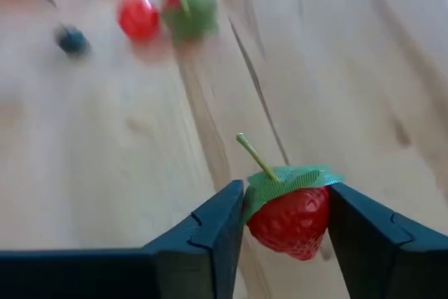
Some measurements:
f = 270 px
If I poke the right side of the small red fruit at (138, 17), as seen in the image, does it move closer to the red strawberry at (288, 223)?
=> No
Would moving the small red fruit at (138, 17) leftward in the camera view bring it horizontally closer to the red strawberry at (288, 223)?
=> No
